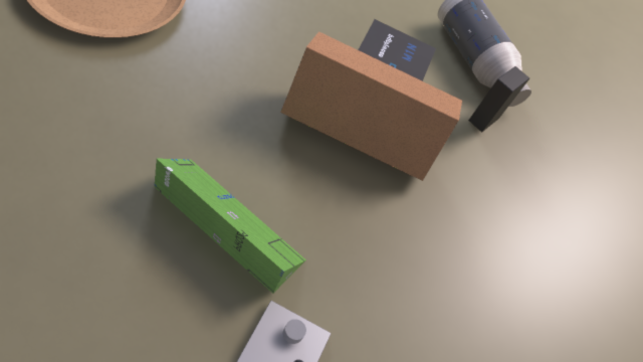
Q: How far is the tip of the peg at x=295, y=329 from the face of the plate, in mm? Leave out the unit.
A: 10
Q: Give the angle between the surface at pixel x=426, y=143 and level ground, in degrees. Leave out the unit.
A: 70
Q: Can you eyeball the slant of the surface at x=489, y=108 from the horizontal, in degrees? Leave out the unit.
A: 90
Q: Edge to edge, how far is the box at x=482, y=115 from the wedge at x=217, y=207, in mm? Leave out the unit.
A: 273
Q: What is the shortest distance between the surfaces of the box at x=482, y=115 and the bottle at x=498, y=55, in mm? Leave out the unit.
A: 4
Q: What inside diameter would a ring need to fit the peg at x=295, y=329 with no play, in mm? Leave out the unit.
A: 17
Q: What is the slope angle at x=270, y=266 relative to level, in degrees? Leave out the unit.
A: 88
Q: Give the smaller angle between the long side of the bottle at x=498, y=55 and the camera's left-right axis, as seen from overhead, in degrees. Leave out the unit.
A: 67
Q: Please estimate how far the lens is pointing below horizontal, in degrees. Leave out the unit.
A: 53
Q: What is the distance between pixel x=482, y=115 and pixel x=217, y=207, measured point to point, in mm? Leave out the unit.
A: 330
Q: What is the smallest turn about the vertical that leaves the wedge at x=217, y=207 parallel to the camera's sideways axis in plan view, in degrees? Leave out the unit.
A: 39
